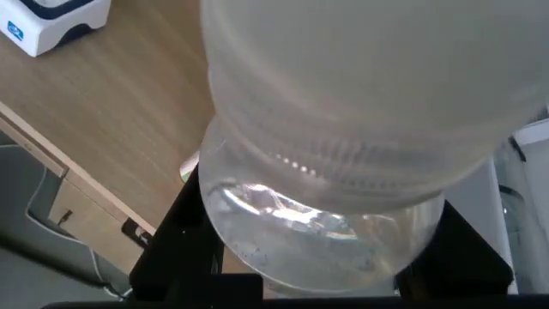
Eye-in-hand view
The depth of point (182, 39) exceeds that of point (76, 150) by 0.147m.
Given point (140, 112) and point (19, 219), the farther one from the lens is point (19, 219).
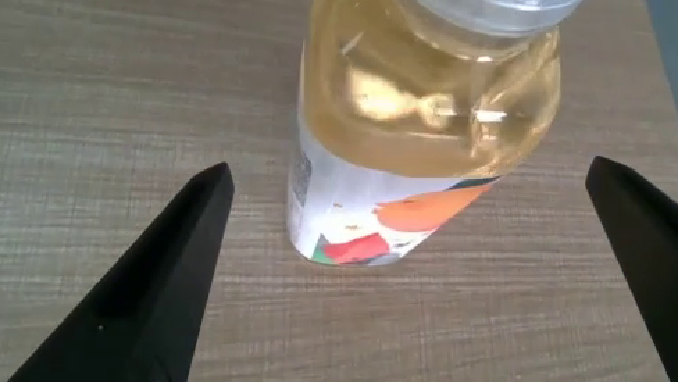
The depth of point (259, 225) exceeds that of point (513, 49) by 0.139m.
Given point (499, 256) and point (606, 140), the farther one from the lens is point (606, 140).
